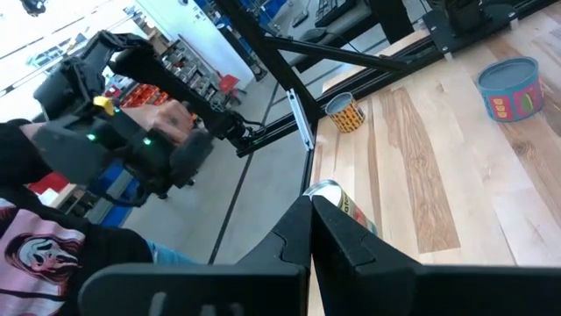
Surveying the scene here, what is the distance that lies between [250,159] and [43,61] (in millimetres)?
3140

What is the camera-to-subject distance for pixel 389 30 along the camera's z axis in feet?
2.834

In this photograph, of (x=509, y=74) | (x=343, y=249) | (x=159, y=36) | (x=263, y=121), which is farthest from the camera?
(x=159, y=36)

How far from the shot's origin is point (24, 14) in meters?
3.517

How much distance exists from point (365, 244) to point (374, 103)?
0.593m

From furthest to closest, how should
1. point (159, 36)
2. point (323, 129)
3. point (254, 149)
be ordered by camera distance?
point (159, 36)
point (254, 149)
point (323, 129)

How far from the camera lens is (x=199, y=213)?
110.55 inches

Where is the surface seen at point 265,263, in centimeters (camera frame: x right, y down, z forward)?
(-0.4, 2.1, 5.7)

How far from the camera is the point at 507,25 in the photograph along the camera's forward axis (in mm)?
492

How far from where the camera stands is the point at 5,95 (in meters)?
3.386

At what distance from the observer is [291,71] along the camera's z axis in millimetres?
649

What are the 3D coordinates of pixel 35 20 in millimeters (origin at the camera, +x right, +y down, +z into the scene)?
(-3172, -1776, 3588)

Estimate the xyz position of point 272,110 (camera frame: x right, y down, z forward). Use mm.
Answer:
(-143, -587, 3349)

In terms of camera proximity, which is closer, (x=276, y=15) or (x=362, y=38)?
(x=362, y=38)

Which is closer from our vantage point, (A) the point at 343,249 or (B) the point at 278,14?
(A) the point at 343,249

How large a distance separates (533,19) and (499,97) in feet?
0.798

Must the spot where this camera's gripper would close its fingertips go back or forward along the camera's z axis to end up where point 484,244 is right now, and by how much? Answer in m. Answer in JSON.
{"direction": "forward", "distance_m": 0.196}

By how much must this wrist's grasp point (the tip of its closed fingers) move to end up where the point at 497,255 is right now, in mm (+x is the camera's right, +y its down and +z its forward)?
(209, 80, 181)

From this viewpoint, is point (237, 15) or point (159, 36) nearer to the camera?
point (237, 15)

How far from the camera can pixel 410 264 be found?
57 mm

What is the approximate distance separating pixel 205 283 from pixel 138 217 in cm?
434.6

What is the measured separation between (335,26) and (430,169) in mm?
669

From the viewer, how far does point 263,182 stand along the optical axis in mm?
2434

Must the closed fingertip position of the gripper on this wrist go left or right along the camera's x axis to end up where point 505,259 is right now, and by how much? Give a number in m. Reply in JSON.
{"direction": "right", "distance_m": 0.213}

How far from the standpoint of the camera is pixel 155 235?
10.221ft

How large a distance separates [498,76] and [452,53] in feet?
0.669

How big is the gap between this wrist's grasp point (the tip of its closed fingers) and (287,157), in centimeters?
234.9
